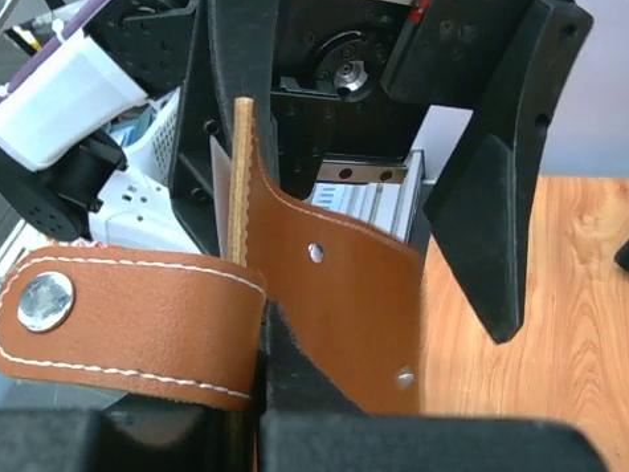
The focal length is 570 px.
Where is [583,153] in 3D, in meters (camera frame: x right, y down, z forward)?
(0.320, -0.099, 0.702)

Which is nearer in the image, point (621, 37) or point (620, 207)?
point (621, 37)

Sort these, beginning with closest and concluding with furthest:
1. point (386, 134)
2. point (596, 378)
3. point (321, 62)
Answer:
point (321, 62)
point (386, 134)
point (596, 378)

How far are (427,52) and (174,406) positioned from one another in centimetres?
17.4

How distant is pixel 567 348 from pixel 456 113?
30.7 centimetres

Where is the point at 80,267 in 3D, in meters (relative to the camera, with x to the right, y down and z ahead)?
(-0.036, 0.005, 0.084)

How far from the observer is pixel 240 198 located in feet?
0.392

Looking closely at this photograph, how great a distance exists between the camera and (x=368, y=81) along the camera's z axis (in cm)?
22.0

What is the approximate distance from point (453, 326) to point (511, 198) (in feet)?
1.357

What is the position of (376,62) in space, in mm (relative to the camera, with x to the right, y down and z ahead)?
(23, -65, 216)

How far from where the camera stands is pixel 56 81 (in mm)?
351

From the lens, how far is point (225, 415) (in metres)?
0.081

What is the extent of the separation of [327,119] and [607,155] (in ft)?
1.912

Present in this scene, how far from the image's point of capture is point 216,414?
0.080m

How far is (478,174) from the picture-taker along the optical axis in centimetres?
22.4

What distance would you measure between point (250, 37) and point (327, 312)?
8.3 cm

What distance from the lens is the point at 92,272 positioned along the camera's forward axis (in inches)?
3.30

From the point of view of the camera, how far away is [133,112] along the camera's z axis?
2.701 feet

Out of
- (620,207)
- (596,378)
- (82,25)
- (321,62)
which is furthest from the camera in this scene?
(620,207)

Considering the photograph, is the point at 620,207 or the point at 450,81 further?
the point at 620,207

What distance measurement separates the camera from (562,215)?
0.665 meters

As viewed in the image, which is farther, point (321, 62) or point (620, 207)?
point (620, 207)

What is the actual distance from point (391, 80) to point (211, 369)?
0.546 ft
